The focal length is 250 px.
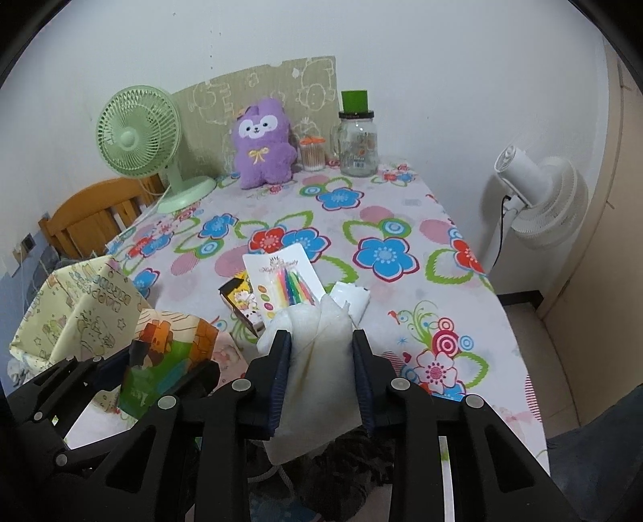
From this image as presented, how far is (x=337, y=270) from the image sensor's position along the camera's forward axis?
0.29 metres

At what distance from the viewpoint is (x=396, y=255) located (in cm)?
29.7

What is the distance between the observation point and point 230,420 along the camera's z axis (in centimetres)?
6.0

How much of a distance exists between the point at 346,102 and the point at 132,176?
1.585 feet

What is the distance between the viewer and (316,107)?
0.50m

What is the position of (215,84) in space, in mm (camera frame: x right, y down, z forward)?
(-261, -482, 444)

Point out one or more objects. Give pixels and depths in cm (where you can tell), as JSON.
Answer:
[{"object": "candle pack", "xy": [285, 277], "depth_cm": 24.2}, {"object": "white packet", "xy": [354, 299], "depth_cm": 22.6}, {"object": "small yellow box", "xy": [241, 301], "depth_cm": 23.9}, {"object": "white soft cloth", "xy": [322, 361], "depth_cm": 11.2}, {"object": "white floor fan", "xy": [539, 201]}]

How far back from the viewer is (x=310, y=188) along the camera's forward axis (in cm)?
46.7

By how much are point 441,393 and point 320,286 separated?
0.15 m

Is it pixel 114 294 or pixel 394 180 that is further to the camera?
pixel 394 180

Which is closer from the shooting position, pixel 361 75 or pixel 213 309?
pixel 213 309

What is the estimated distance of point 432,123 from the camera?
1.656ft

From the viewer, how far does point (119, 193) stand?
1.956 ft

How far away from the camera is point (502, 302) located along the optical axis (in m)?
1.00

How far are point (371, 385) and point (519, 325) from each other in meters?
1.31

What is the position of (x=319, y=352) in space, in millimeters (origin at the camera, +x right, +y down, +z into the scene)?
(0, 36, 112)

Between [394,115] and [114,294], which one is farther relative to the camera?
[394,115]

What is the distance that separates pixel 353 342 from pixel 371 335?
0.384 ft
